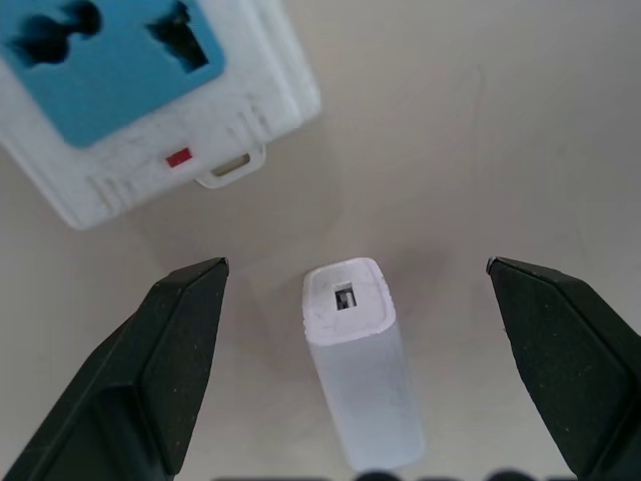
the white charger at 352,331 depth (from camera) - 10 centimeters
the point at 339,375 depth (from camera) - 10 centimeters
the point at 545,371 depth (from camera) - 8 centimeters
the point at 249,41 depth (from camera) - 7 centimeters
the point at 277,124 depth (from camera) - 8 centimeters
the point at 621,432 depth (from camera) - 6 centimeters
